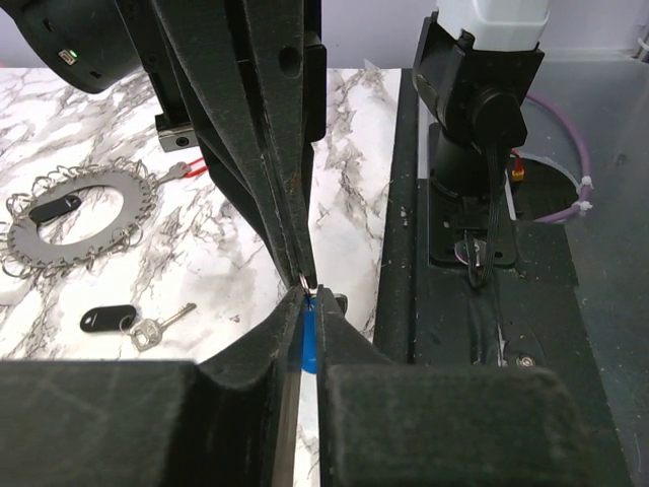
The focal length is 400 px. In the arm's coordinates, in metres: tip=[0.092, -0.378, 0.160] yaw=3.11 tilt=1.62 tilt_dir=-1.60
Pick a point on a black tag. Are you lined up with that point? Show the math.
Black tag: pixel (104, 319)
Where the gripper would land if it went straight down: (335, 427)
Gap right in the picture: about -0.184 m
Gap up in the picture: about 0.085 m
Picture right, in the arm's axes = (cos(yaw), sin(yaw)) = (cos(3.11), sin(3.11)) = (-1.000, 0.032)
Picture up, in the arm's axes = (-sin(yaw), cos(yaw)) = (-0.032, -1.000)
Move = gap right * picture right + gap up * picture up = -0.184 * (-1.000, 0.032) + 0.085 * (-0.032, -1.000) = (0.181, -0.091) m
Goal = tip + move = (0.092, -0.378) + (0.181, -0.091) = (0.273, -0.469) m
Distance to move = sqrt(0.181^2 + (-0.091)^2) = 0.203 m
Lined up (within 0.02 m)? 0.203 >= 0.02, so no
